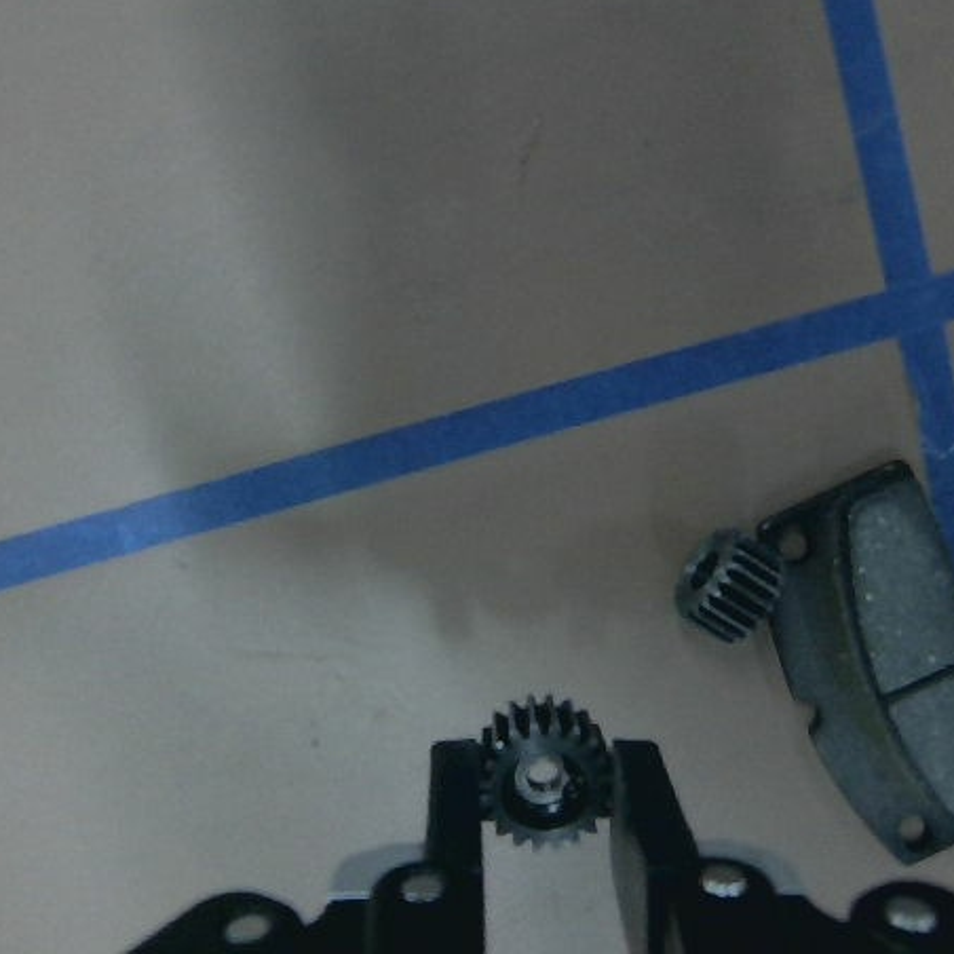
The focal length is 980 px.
The bearing gear at (549, 765) is approximately 1.9 centimeters in width.
From where the picture was taken, the bearing gear at (549, 765) is about 15.2 centimeters away.
